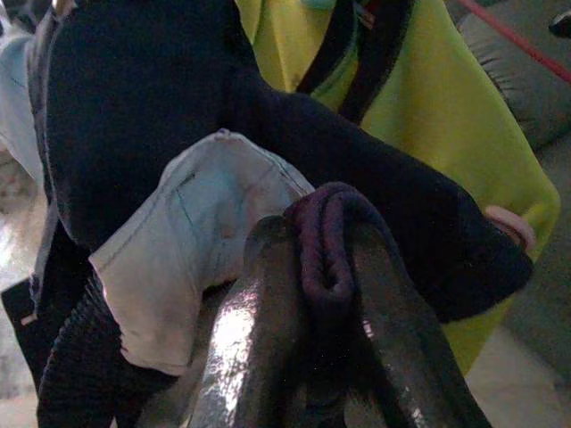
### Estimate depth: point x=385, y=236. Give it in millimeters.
About 81 mm from the camera.

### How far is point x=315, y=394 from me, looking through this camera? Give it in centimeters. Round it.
Approximately 7 cm.

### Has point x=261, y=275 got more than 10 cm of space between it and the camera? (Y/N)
N

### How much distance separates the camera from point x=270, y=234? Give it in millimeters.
Point x=270, y=234 sits about 75 mm away.

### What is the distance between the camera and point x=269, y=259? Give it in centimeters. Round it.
Roughly 7 cm from the viewpoint.

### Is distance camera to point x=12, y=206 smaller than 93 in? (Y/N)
Y

